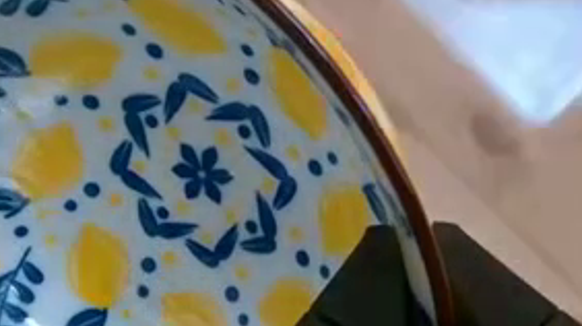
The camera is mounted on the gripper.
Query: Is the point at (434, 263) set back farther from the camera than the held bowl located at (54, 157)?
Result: no
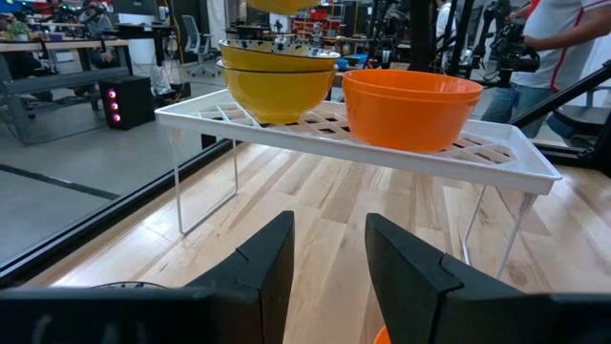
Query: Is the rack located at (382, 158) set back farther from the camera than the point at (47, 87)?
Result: no
